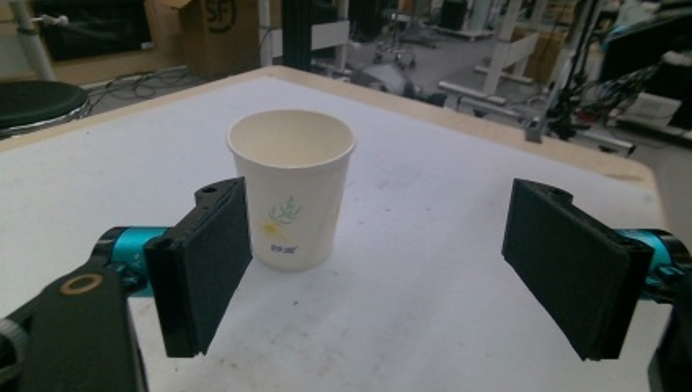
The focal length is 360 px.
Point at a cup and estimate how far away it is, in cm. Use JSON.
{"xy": [291, 146], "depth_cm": 22.4}
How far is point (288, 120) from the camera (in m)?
0.22
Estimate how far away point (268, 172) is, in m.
0.17
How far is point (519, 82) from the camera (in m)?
2.92
